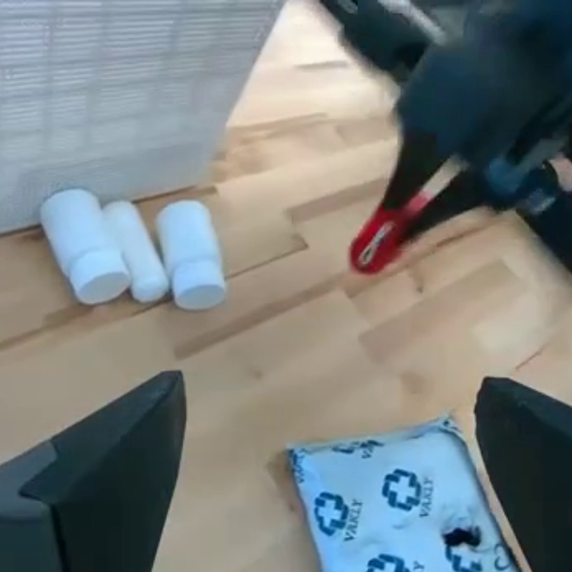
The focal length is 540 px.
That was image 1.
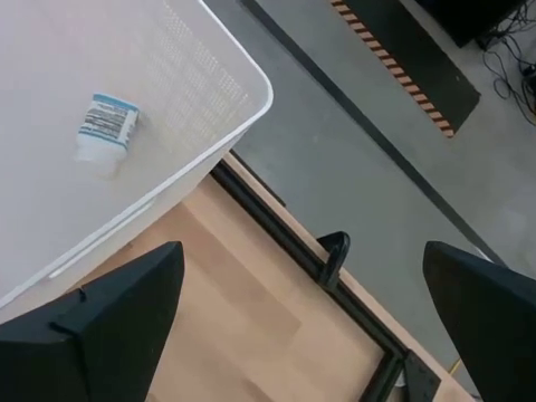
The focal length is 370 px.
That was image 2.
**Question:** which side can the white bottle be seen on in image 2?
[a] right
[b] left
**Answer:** b

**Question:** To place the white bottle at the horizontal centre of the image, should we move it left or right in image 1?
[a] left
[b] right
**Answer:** b

